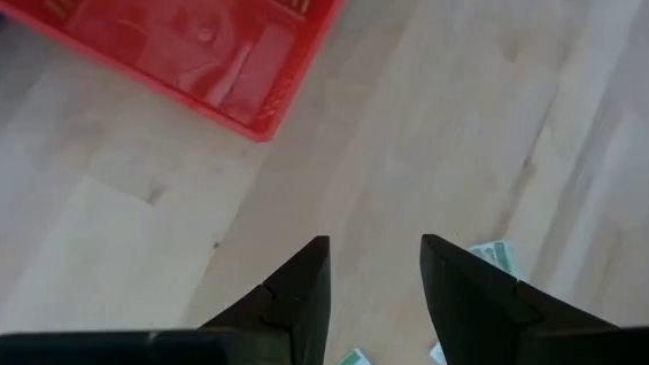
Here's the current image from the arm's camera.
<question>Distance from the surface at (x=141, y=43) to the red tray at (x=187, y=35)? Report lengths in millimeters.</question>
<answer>28 mm</answer>
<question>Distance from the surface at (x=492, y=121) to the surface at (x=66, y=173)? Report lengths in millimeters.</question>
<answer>300 mm</answer>
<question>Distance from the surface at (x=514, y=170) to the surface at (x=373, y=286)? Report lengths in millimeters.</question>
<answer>148 mm</answer>
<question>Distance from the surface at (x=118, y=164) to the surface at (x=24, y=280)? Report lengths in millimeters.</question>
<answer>85 mm</answer>
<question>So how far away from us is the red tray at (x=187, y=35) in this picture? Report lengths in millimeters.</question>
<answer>243 mm</answer>
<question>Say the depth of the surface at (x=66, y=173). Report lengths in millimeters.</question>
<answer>228 mm</answer>
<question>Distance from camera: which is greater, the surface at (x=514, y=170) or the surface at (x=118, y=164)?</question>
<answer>the surface at (x=514, y=170)</answer>
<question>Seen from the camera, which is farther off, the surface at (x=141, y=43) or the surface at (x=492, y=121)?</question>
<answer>the surface at (x=492, y=121)</answer>
